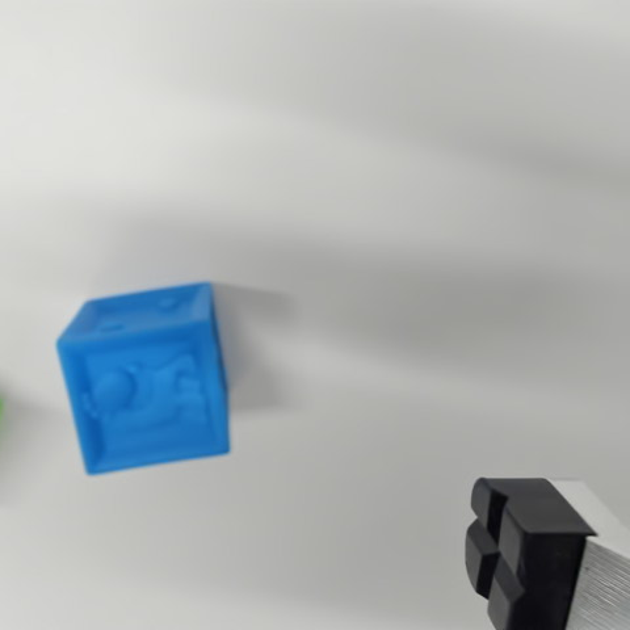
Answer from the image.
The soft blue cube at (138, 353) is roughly 5.4 cm across.
